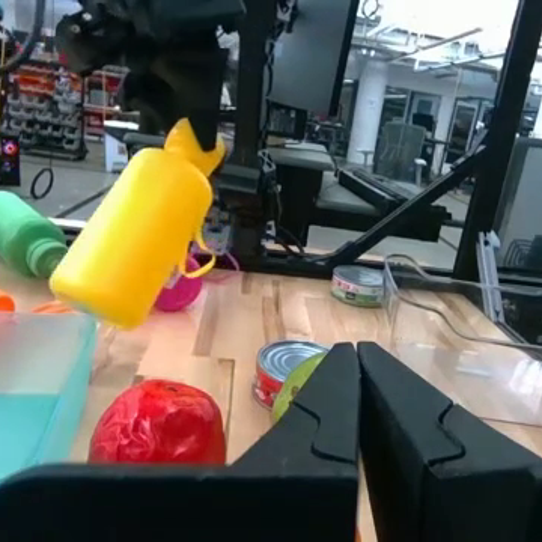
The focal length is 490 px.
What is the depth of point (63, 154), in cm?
443.4
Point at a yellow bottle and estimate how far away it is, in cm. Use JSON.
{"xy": [125, 255], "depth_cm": 35.4}
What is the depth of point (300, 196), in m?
1.094
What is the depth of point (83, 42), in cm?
36.3
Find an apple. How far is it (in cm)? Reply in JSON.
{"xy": [160, 423], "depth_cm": 27.7}
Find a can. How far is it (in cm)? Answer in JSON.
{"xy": [283, 354], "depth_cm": 44.8}
